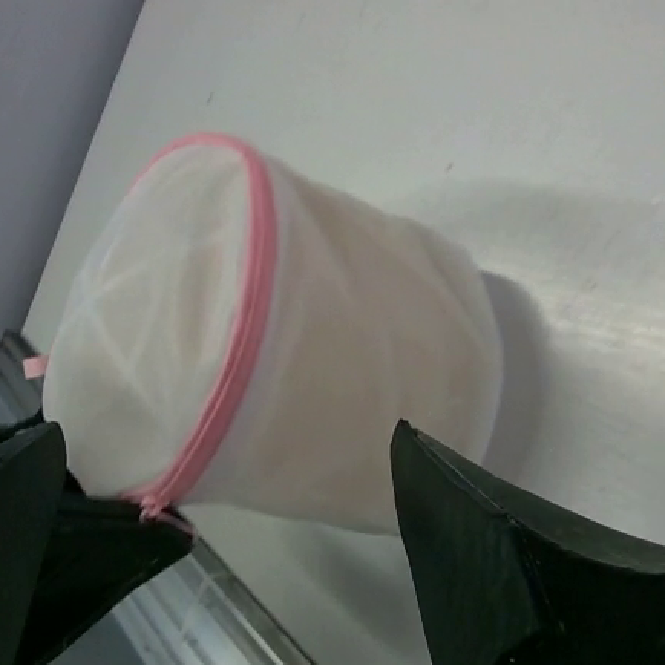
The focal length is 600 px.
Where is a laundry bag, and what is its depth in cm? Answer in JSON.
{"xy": [256, 322], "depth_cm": 18.5}
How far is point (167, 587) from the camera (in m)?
0.437
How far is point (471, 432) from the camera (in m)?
0.245
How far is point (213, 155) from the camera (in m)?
0.219
